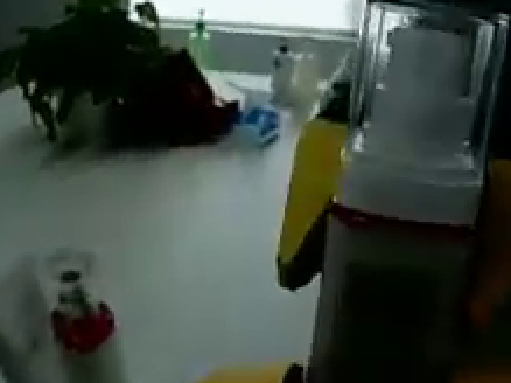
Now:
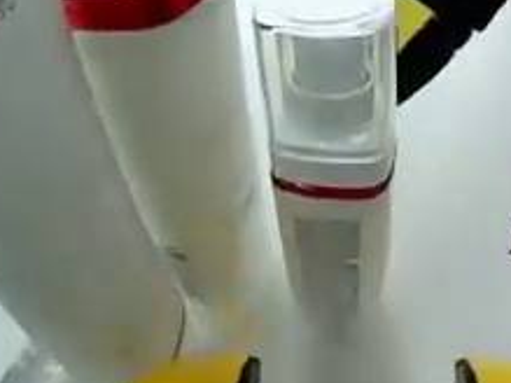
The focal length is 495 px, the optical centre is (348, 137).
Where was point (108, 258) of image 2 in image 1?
out of view
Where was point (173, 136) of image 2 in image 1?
out of view
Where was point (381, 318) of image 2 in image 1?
out of view
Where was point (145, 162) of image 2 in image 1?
out of view
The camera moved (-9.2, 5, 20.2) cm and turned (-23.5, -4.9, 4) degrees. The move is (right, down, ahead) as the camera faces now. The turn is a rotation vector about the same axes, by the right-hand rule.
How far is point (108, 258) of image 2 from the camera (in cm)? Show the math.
Match in image 1: out of view, so can't triangulate
Estimated depth ≈ 9.4 cm
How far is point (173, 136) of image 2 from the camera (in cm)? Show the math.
Match in image 1: out of view, so can't triangulate
Estimated depth ≈ 11.4 cm
